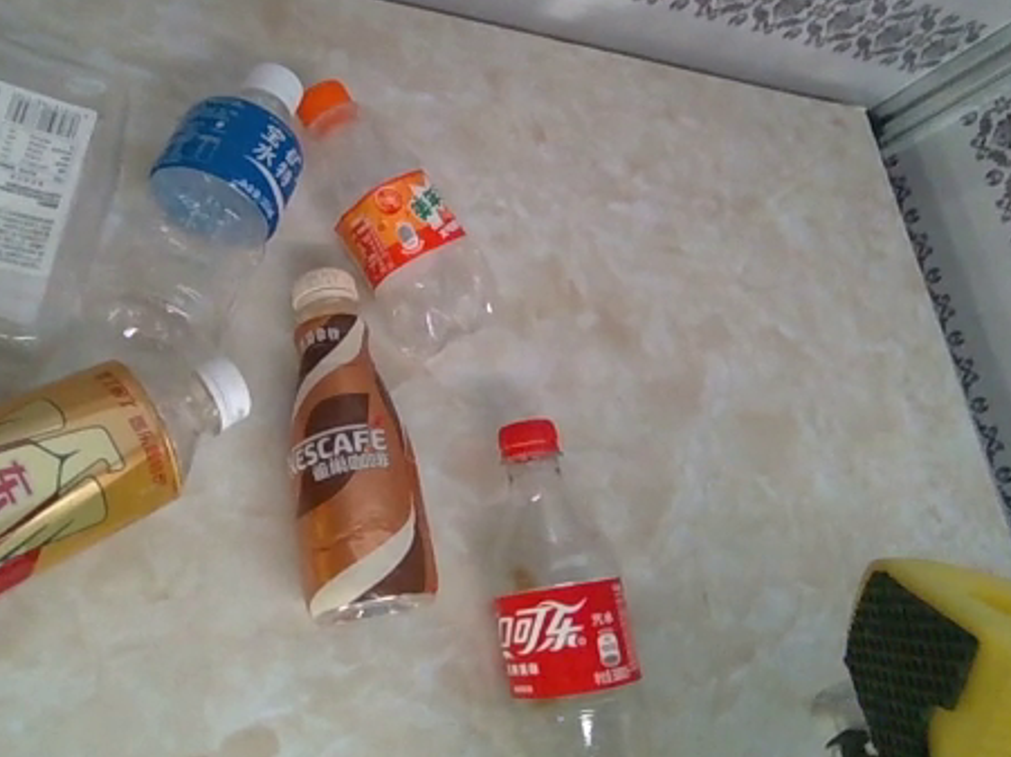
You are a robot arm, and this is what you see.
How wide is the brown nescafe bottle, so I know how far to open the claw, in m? 0.051m
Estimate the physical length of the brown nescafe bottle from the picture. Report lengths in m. 0.164m
